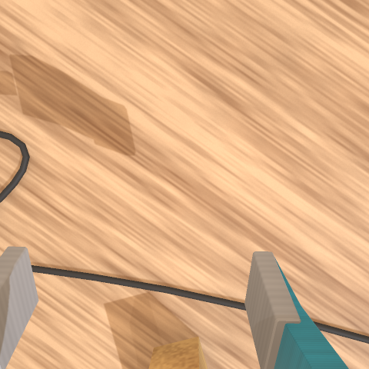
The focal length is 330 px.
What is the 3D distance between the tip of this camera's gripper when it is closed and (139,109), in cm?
12.6

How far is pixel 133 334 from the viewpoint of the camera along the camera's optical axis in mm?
220

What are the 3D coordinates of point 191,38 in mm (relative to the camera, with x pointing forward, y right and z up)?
(211, 4, 94)

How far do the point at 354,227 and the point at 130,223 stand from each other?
5.70 inches

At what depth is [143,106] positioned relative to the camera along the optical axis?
0.702 feet

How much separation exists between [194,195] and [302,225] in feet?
0.238

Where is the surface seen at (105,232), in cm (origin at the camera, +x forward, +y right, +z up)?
(21.8, -5.3, -3.2)

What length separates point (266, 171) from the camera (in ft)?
0.698

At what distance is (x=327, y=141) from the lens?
211 millimetres

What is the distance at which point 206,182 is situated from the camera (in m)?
0.214

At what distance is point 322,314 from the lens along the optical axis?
0.215 meters

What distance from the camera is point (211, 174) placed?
21.4 centimetres

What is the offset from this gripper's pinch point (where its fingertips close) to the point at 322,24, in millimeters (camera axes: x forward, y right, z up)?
(88, 102, 135)

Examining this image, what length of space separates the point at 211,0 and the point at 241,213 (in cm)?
13.8

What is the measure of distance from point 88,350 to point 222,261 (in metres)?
0.109

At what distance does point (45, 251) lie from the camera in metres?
0.220

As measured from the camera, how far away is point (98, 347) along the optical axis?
0.724 ft

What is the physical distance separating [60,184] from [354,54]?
20.6cm

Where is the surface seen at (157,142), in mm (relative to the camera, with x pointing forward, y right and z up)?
(215, -18, 27)

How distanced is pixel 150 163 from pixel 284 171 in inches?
3.43
